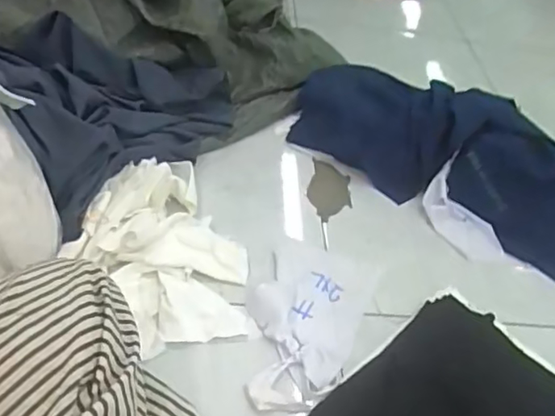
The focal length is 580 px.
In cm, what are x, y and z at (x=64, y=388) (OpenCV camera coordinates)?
(-15.3, 13.0, 41.6)

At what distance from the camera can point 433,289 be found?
727 millimetres

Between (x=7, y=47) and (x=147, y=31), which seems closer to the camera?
(x=7, y=47)

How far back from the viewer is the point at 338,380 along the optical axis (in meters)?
0.614

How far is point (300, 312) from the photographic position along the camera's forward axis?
68.1cm

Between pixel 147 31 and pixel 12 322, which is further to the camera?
pixel 147 31

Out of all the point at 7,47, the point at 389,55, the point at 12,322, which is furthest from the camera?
the point at 389,55

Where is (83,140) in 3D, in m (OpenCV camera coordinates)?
(-0.241, -0.084, 0.718)

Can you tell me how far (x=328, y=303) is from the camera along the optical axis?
70.4 centimetres

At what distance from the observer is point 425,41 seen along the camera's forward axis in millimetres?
1344

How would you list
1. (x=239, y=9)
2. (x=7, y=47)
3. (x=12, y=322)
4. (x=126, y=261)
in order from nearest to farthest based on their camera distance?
(x=12, y=322) → (x=126, y=261) → (x=7, y=47) → (x=239, y=9)

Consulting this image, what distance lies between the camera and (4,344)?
0.419 m

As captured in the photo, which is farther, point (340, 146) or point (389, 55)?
point (389, 55)

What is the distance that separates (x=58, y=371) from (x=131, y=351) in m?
0.070

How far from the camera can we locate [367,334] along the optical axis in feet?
2.192

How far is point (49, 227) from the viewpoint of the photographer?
2.073ft

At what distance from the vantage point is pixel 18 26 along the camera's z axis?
799mm

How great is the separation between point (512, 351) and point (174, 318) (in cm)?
38.9

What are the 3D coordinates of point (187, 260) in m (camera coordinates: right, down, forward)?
(-0.109, 0.063, 0.698)

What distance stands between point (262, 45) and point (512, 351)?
24.86 inches

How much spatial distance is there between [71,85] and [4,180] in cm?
28.7

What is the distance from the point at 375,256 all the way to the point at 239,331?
22.3cm

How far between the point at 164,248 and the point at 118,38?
384 mm
